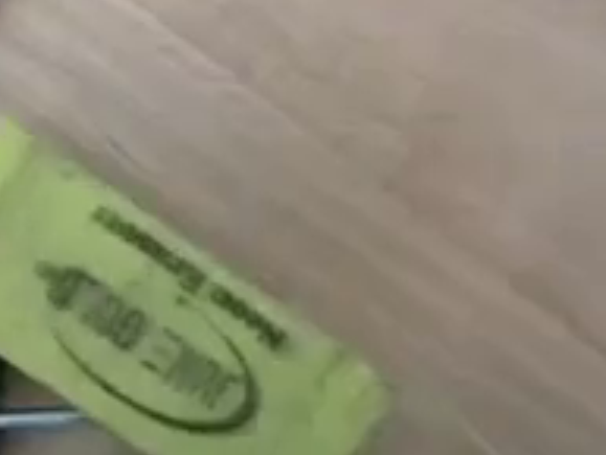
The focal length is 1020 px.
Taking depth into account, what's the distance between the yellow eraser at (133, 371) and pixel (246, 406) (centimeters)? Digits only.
1.2
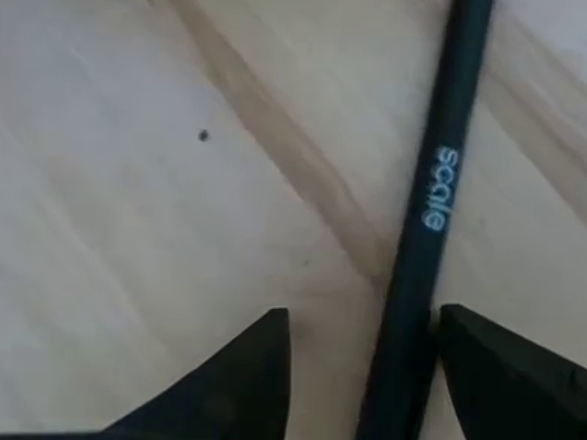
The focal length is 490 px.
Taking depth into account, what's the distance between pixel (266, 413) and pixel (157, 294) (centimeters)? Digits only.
4.8
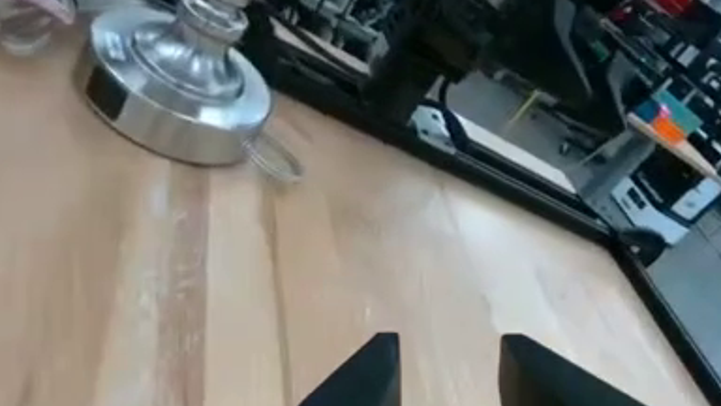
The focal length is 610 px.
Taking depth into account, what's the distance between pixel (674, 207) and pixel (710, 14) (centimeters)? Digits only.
135.3
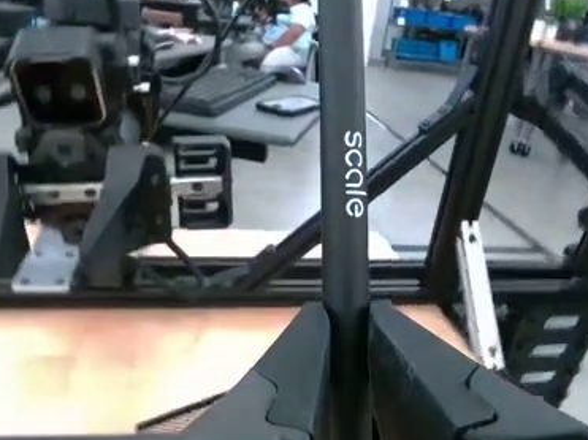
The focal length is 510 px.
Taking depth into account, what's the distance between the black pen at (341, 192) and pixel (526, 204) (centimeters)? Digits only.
352.2
